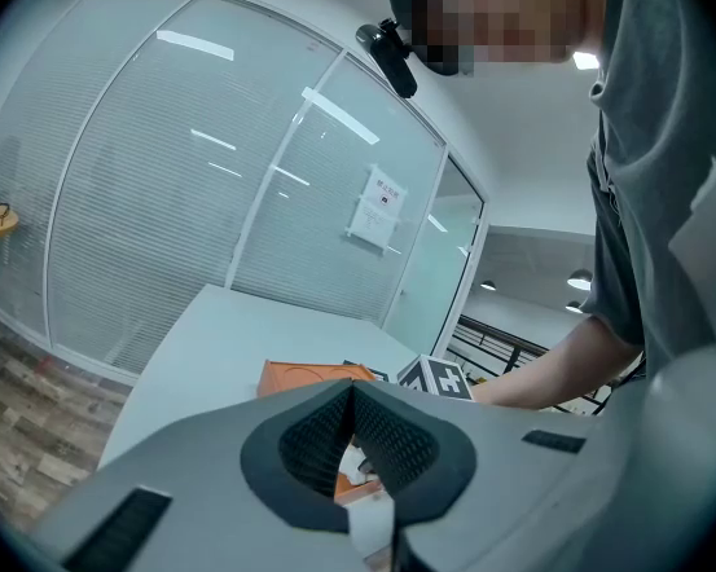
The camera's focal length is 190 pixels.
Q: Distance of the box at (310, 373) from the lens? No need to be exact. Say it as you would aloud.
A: fifteen inches
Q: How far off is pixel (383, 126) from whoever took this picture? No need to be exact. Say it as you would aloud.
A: forty-two inches
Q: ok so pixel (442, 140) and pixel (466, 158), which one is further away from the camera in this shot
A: pixel (466, 158)
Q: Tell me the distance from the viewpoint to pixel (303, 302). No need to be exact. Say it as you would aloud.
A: forty-four inches
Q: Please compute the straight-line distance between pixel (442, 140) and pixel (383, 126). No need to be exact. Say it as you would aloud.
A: twenty-four inches
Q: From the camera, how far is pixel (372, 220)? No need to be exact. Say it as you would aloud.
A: forty-seven inches
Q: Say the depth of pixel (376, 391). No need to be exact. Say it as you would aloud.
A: four inches
